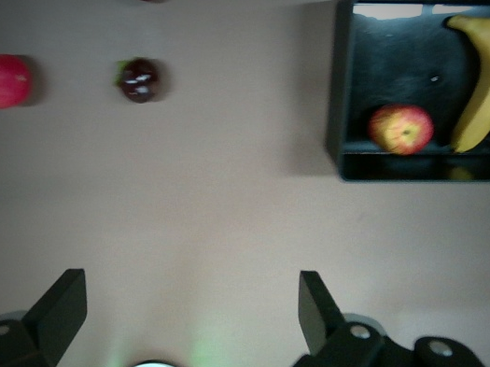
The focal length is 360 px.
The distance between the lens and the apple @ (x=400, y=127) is 18.6 inches.
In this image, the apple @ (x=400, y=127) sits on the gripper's right.
